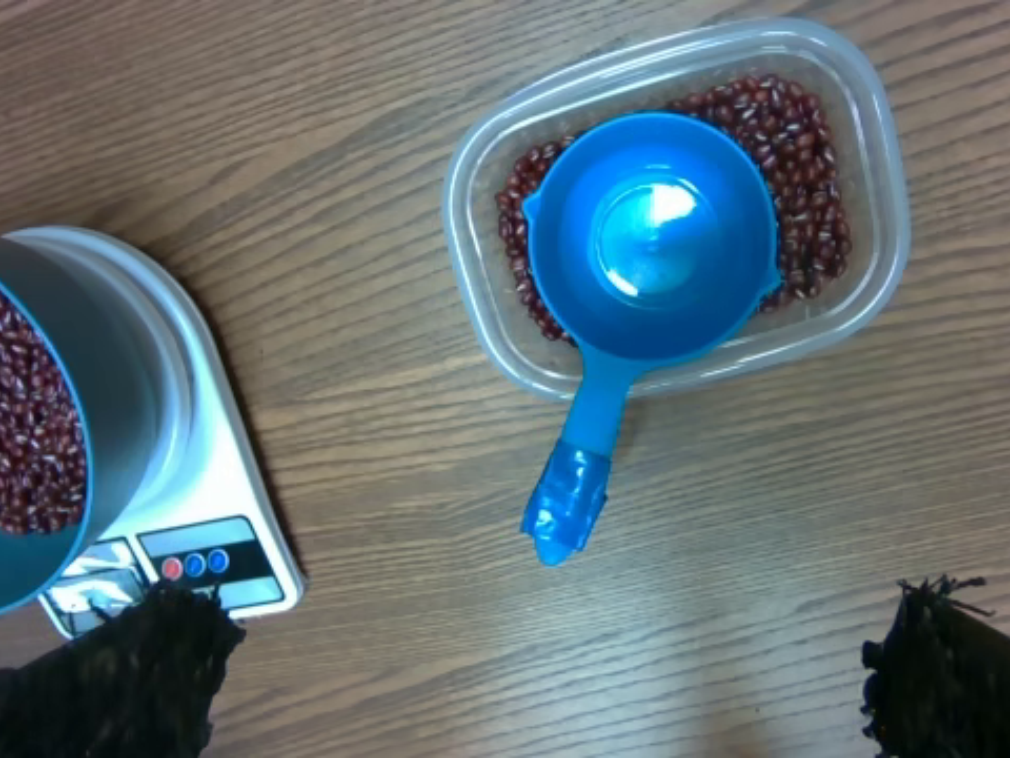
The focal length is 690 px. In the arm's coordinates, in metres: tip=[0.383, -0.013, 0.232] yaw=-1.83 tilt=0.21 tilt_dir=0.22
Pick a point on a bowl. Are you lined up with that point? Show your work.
Bowl: at (638, 76)
Going straight down, the gripper lands at: (605, 368)
Offset right in the image ~ 0.008 m
Offset up in the image ~ 0.102 m
Image right, in the arm's axes = (cos(yaw), sin(yaw)) = (cos(-1.83), sin(-1.83)) = (-0.256, -0.967)
Image up, in the arm's axes = (-sin(yaw), cos(yaw)) = (0.967, -0.256)
Move = offset right * image right + offset up * image up = 0.008 * (-0.256, -0.967) + 0.102 * (0.967, -0.256) = (0.097, -0.034) m
New position = tip + move = (0.383, -0.013) + (0.097, -0.034) = (0.480, -0.047) m
Length of the move = sqrt(0.097**2 + (-0.034)**2) = 0.103 m
Lined up (within 0.02 m)? 0.103 >= 0.02, so no
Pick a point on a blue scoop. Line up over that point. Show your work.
Blue scoop: at (647, 211)
Going straight down, the gripper lands at: (605, 368)
Offset right in the image ~ 0.013 m
Offset up in the image ~ 0.055 m
Image right, in the arm's axes = (cos(yaw), sin(yaw)) = (cos(-1.83), sin(-1.83)) = (-0.256, -0.967)
Image up, in the arm's axes = (-sin(yaw), cos(yaw)) = (0.967, -0.256)
Move = offset right * image right + offset up * image up = 0.013 * (-0.256, -0.967) + 0.055 * (0.967, -0.256) = (0.050, -0.027) m
New position = tip + move = (0.383, -0.013) + (0.050, -0.027) = (0.433, -0.040) m
Length of the move = sqrt(0.050**2 + (-0.027)**2) = 0.057 m
Lined up before moving (within 0.02 m)? 0.057 >= 0.02, so no
